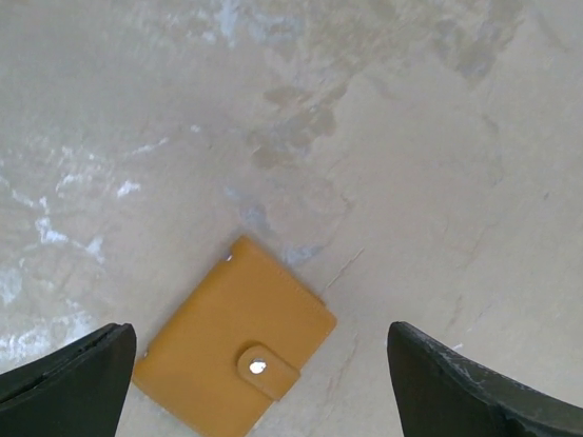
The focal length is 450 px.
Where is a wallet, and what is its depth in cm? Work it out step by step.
Pixel: (263, 348)
Edge pixels: (177, 416), (294, 277)
Size in the image = √((294 − 177)² + (416 − 277)²) = 182 px
True size ≈ 10.4 cm
Distance from the camera = focal length × true size ÷ size in the image = 450 × 10.4 ÷ 182 = 25.7 cm
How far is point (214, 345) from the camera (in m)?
0.258
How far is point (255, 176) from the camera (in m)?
0.272
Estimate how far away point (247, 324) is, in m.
0.262
